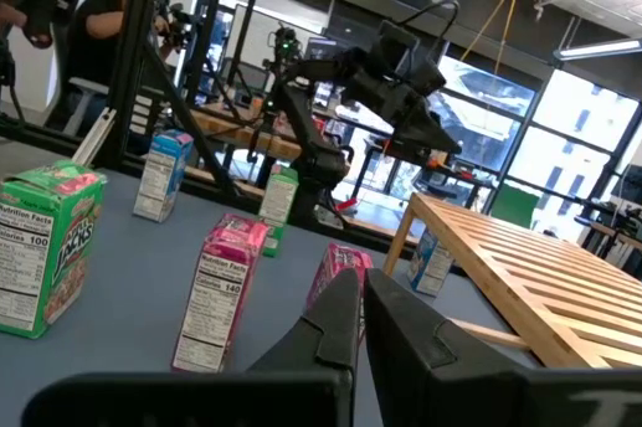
direction to move the green cereal box @ (52, 196) to reach the pink Raisin Bran box @ (235, 240), left or right: right
In this shot, the vertical image direction of the blue cereal box @ (171, 147) with respect to the pink Raisin Bran box @ (235, 240) is up.
toward the green cereal box @ (52, 196), the camera-relative depth direction for the blue cereal box @ (171, 147): closer
toward the blue cereal box @ (171, 147), the camera-relative depth direction for the pink Raisin Bran box @ (235, 240): farther
